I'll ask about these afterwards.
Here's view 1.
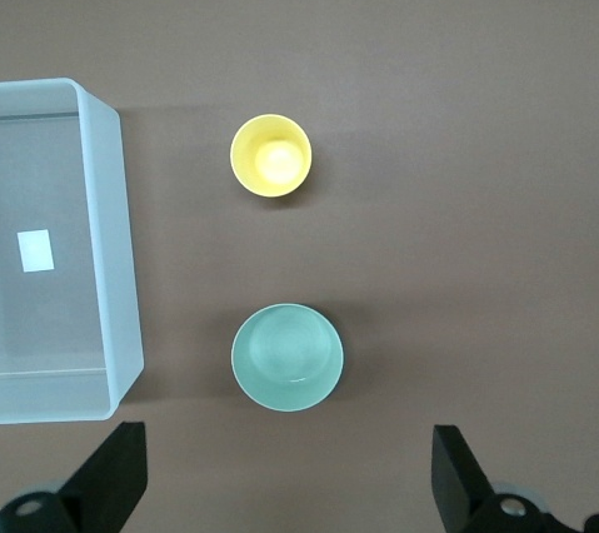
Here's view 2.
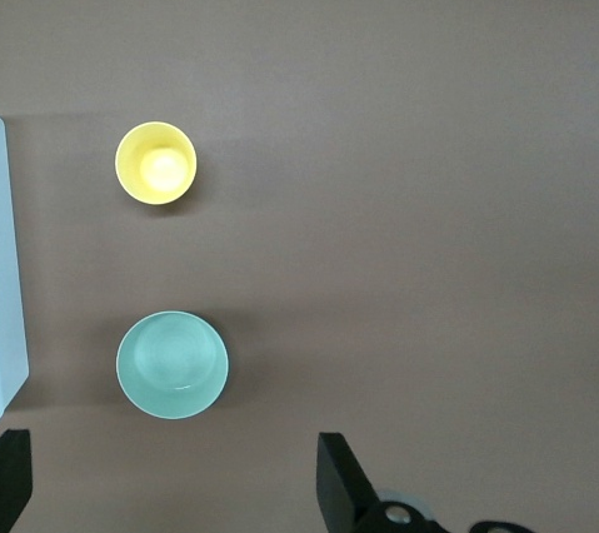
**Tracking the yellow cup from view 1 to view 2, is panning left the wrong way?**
no

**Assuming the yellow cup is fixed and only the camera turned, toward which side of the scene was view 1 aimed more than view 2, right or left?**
left

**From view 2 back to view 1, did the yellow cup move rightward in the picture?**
yes

